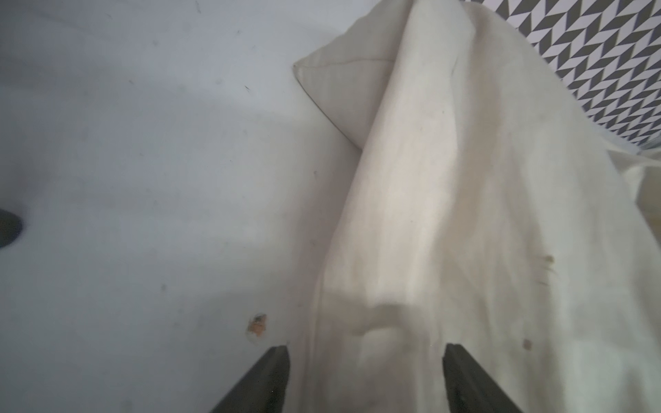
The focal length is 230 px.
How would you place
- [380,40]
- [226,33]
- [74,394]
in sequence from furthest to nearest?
1. [226,33]
2. [380,40]
3. [74,394]

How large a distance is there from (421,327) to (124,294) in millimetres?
139

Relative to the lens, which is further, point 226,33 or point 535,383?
point 226,33

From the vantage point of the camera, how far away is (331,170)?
167mm

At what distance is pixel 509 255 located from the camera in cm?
10.0

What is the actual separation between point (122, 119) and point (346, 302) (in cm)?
15.2

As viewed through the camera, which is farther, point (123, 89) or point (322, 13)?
point (322, 13)

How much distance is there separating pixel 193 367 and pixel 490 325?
134mm

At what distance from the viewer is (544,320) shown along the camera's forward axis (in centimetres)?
8.8

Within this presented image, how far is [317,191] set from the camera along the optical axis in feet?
0.511

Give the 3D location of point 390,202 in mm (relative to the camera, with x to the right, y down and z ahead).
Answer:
(26, -4, 115)

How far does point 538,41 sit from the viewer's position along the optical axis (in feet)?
1.218

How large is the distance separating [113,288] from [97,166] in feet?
0.189

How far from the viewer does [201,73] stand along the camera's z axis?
156 millimetres

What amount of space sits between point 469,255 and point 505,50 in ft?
0.347

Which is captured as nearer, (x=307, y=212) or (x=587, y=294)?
(x=587, y=294)

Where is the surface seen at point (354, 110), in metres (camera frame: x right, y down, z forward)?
(0.011, -0.063, 0.155)

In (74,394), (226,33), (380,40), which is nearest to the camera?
(74,394)

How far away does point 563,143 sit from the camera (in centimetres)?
11.0

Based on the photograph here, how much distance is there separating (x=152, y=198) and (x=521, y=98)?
0.197 metres

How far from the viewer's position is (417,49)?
115 mm

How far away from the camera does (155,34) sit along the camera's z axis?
0.154 metres

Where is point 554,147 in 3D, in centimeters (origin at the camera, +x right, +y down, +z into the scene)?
(10.3, -2.8, 10.9)
